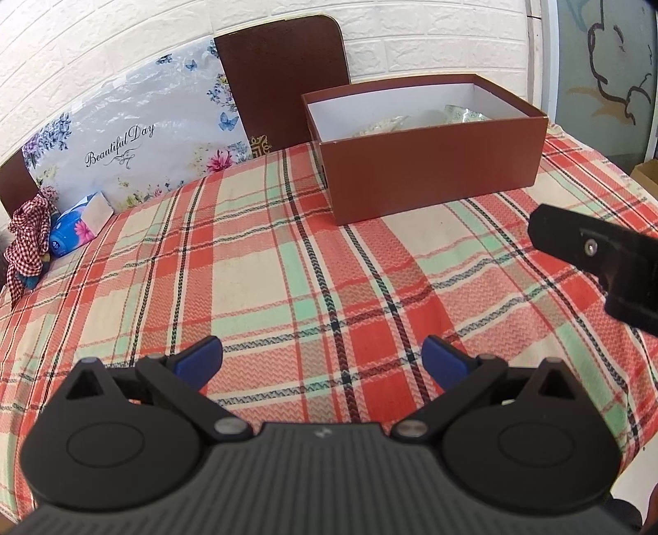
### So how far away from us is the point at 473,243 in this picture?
0.275 meters.

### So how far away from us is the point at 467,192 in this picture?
0.329 meters.

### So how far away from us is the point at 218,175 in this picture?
0.497 meters.

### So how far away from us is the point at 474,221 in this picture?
0.302 meters.

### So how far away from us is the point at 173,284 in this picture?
0.323 meters.

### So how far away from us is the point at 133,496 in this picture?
0.034 meters.

